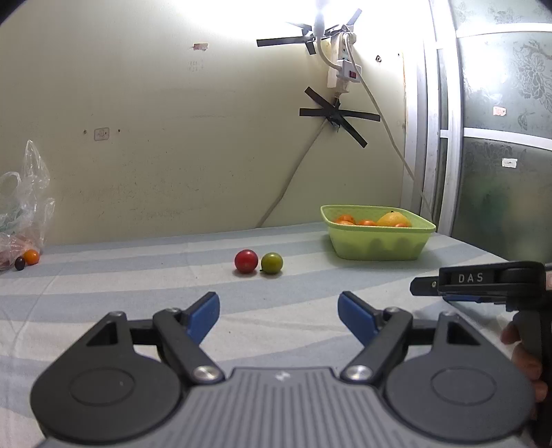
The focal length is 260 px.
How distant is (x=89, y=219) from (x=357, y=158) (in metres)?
0.635

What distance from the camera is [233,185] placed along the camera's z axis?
51.7 centimetres

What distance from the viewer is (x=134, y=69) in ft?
1.193

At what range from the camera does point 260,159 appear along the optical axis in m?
0.522

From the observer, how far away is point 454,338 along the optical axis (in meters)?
0.074

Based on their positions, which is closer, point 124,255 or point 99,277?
point 99,277

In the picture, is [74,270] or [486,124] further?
[486,124]

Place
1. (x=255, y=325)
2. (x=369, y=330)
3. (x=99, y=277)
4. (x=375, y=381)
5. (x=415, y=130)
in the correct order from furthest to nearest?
1. (x=415, y=130)
2. (x=99, y=277)
3. (x=255, y=325)
4. (x=369, y=330)
5. (x=375, y=381)

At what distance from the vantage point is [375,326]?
9.6 centimetres

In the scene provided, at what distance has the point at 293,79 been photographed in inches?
19.27

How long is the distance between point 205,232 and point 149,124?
0.253 metres

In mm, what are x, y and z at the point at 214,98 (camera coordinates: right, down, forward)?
(-134, -277, 446)

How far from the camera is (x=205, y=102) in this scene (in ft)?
1.453

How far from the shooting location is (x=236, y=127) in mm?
482

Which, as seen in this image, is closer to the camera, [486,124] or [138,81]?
[138,81]

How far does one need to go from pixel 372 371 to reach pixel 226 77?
21.32 inches

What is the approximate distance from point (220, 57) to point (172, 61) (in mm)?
99

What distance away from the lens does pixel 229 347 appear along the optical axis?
0.188 meters

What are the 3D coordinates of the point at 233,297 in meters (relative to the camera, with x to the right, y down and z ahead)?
(-0.051, 0.064, 0.261)

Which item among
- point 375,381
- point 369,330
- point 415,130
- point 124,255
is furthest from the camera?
point 415,130

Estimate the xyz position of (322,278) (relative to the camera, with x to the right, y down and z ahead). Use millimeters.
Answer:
(49, 50, 307)

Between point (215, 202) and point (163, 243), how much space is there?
139mm

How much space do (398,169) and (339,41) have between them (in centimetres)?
39.5
